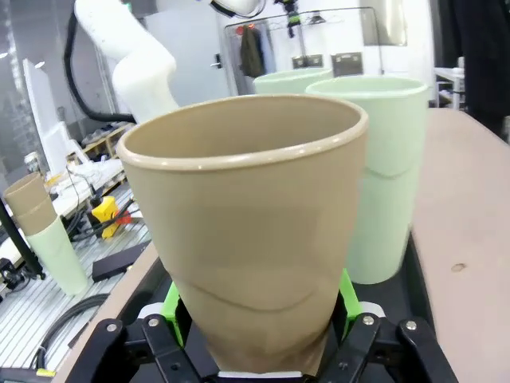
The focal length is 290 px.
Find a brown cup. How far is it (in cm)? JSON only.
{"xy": [247, 231], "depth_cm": 6.8}
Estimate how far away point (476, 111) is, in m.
1.558
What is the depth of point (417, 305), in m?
0.193
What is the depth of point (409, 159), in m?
0.168
